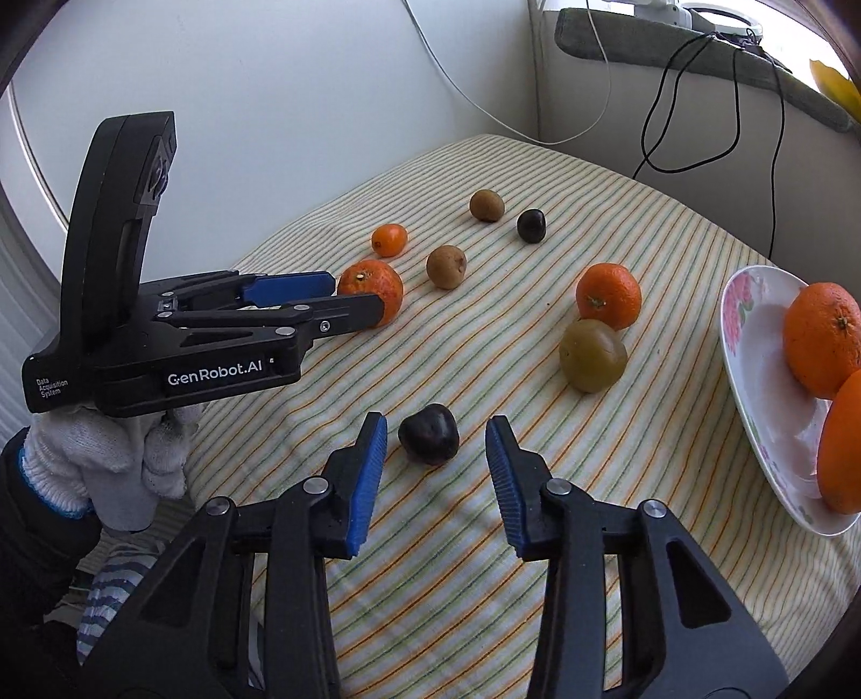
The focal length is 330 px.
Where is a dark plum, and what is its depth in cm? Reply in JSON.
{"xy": [429, 433], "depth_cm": 12.8}
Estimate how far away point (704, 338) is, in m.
0.15
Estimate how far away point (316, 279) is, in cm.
19.4
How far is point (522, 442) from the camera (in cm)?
13.6
